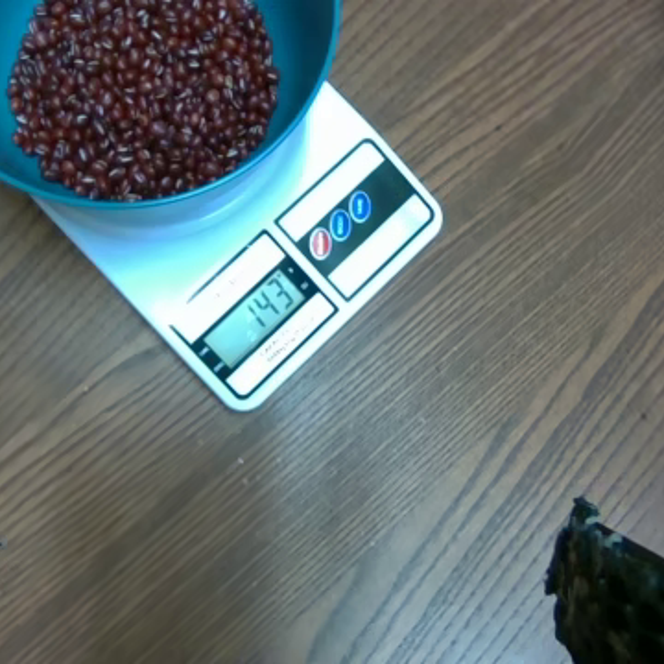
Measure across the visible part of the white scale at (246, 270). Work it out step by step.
True size ≈ 15.1 cm
Opposite edges: (139, 310), (355, 109)
Apparent size = √((355 - 139)² + (310 - 109)²) = 295 px
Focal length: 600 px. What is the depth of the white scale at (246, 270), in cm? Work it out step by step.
Depth = focal length × true size / apparent size = 600 × 15.1 / 295 = 30.7 cm
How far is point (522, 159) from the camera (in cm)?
33.7
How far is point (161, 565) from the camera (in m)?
0.299
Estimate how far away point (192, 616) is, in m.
0.297
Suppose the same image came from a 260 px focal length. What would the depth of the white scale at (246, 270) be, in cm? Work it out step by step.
Depth = focal length × true size / apparent size = 260 × 15.1 / 295 = 13.3 cm
